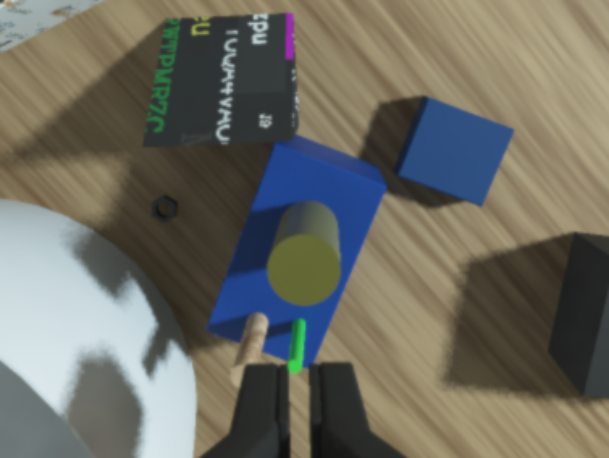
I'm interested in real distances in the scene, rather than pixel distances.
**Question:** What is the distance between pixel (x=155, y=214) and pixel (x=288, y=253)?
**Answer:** 119 mm

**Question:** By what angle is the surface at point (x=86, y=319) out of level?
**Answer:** 87 degrees

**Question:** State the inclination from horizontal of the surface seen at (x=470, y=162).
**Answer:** 0 degrees

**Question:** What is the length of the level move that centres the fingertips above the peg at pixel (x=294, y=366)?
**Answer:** 13 mm

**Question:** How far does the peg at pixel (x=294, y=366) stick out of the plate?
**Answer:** 38 mm

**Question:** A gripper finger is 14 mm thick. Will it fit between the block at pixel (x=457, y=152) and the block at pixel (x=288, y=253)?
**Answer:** nope

